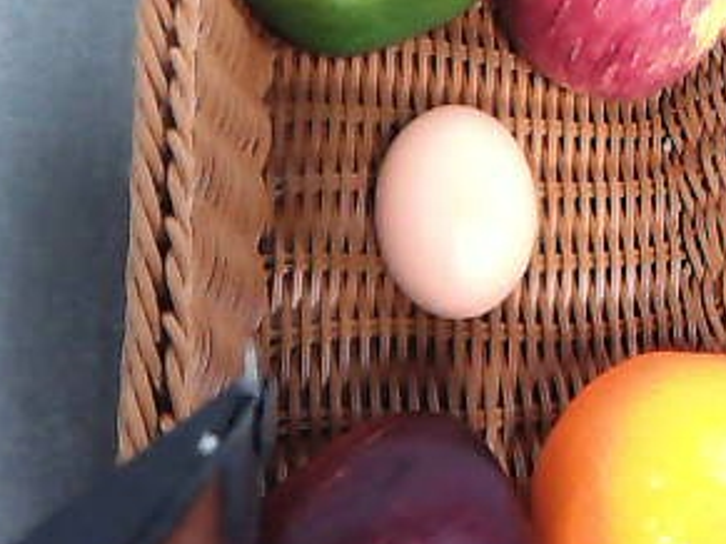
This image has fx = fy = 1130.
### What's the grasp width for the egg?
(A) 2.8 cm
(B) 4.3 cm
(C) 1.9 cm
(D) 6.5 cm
(B) 4.3 cm

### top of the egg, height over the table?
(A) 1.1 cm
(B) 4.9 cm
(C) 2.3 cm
(B) 4.9 cm

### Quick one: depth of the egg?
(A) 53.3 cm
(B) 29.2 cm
(B) 29.2 cm

